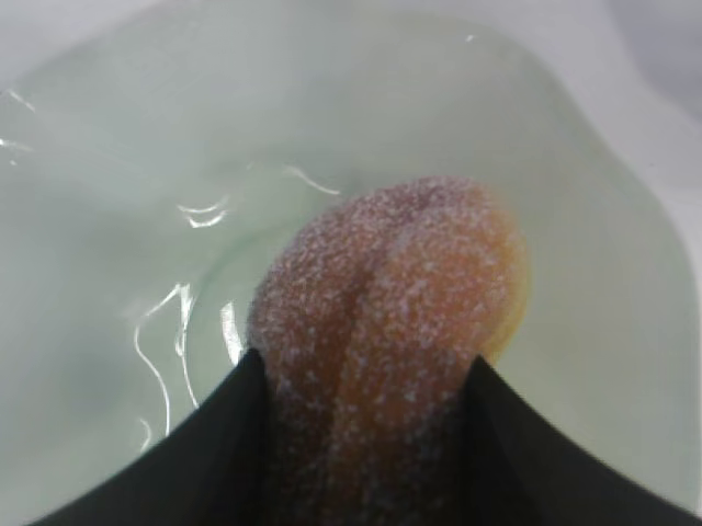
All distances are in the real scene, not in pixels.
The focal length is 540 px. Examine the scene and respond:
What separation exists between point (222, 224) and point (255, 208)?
12mm

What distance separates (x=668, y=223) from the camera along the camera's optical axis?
0.641 feet

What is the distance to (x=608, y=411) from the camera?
16.1cm

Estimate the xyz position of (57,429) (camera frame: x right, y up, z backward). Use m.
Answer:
(-0.091, -0.057, -0.168)

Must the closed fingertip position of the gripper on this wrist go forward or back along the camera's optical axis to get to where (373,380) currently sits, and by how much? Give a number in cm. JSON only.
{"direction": "back", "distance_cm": 2.7}

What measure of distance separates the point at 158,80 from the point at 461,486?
0.13 metres

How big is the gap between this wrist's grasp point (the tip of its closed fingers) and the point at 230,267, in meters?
0.09

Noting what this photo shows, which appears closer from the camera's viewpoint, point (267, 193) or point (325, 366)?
point (325, 366)

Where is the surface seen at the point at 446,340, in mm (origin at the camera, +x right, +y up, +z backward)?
(17, -18, -99)

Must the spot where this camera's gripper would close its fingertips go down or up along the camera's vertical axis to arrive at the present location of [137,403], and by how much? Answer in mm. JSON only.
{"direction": "down", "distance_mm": 22}

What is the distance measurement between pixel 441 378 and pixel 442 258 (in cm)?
2.4

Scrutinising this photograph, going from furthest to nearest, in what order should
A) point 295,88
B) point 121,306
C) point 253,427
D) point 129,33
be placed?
point 121,306
point 295,88
point 129,33
point 253,427

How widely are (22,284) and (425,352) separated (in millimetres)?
126

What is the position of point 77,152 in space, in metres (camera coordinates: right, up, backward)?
(-0.078, 0.026, -0.154)

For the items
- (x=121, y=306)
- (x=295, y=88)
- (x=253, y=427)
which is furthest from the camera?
(x=121, y=306)

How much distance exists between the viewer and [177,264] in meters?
0.19

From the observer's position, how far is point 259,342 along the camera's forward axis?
0.368ft

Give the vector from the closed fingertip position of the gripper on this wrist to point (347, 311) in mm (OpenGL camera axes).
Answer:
(-3, 19, 20)

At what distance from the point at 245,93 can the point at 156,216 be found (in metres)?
0.05

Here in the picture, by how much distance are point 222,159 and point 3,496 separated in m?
0.12

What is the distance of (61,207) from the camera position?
6.28 inches

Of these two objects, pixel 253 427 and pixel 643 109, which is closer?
pixel 253 427

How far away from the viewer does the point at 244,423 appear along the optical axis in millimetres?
87

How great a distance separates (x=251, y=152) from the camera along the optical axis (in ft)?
0.58

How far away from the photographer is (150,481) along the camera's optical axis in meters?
0.07

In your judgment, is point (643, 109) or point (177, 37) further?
point (643, 109)

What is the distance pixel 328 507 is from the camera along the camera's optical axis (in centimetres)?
9.1
